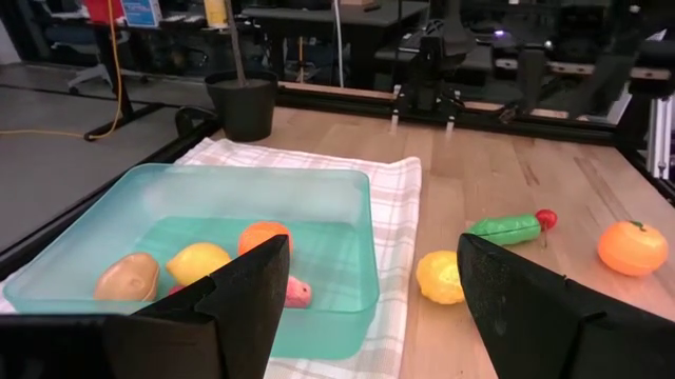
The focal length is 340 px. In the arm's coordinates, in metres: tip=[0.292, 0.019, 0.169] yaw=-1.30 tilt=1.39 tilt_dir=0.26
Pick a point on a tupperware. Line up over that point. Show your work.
Tupperware: at (315, 211)
Going straight down, the gripper lands: below the picture
Error right in the picture ~ -0.033 m
Error up in the picture ~ 0.249 m
Picture right, in the arm's axes = (cos(yaw), sin(yaw)) = (cos(-1.30), sin(-1.30)) = (0.267, -0.964)
Picture up, in the arm's axes = (-sin(yaw), cos(yaw)) = (0.964, 0.267)
Move = error right * picture right + error up * picture up = -0.033 * (0.267, -0.964) + 0.249 * (0.964, 0.267) = (0.231, 0.098) m
Goal = tip + move = (0.292, 0.019) + (0.231, 0.098) = (0.523, 0.117) m
Distance to move = sqrt(0.231**2 + 0.098**2) = 0.251 m
Lined up before the move (within 0.02 m)? 0.251 >= 0.02, so no
